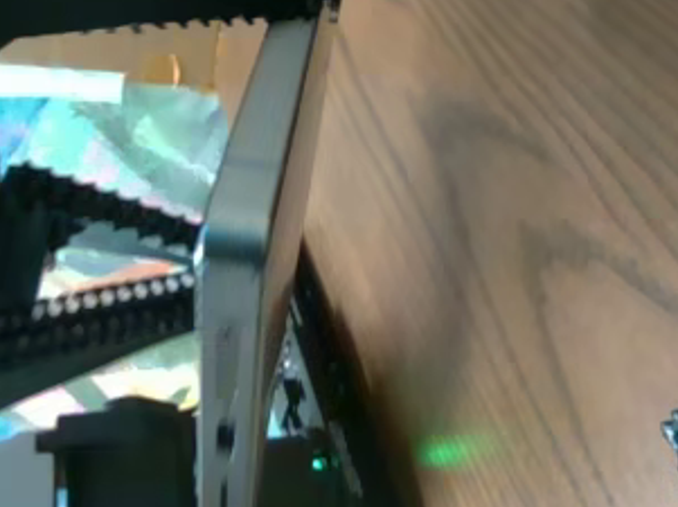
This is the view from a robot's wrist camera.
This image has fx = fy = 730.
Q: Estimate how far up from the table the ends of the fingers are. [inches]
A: 5.6 inches.
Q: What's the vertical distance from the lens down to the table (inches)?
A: 6.8 inches.
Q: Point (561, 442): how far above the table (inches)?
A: 0.0 inches.
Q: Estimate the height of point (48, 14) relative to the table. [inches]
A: 6.8 inches.
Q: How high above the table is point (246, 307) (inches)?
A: 5.9 inches.
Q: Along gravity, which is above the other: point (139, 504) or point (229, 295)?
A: Point (229, 295).
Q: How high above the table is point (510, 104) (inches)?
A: 0.0 inches.
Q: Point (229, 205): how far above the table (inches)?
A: 6.0 inches.
